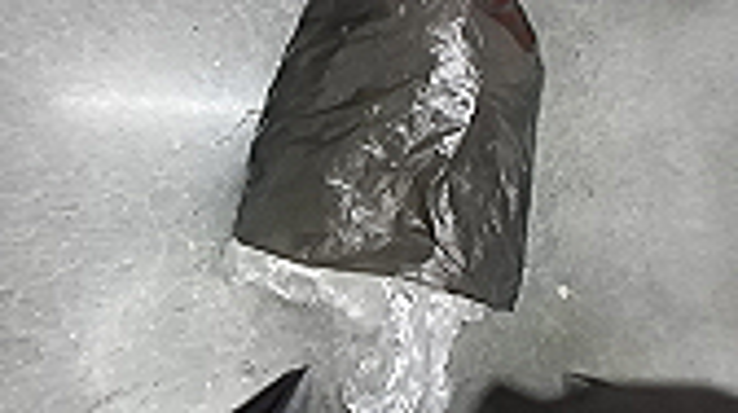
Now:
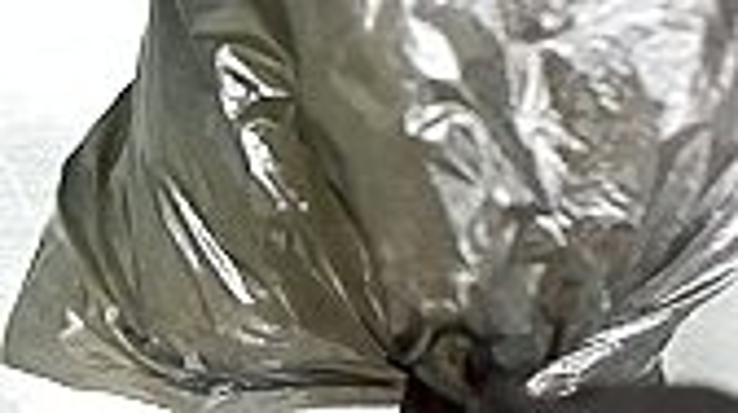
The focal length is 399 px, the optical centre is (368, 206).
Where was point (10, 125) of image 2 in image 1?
[155, 193]
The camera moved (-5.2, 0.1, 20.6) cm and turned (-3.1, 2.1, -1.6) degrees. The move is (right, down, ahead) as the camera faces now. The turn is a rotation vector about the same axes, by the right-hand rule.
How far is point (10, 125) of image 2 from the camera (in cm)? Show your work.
In image 1: (155, 193)
Lens distortion: small
With the camera's turn undone = (155, 193) rotated by (3.1, -2.1, 1.6) degrees = (136, 165)
Shift in x = 136 - 10 = 126 px
Pixels from centre = 136 - 368 = -232 px
Depth = (focal length × move right - pixels from centre × move ahead) / shift = (399 × (-5.2) - (-232) × 20.6) / 126 = (-2074.8 - (-4779.2)) / 126 = 2704.4 / 126 = 21.5 cm
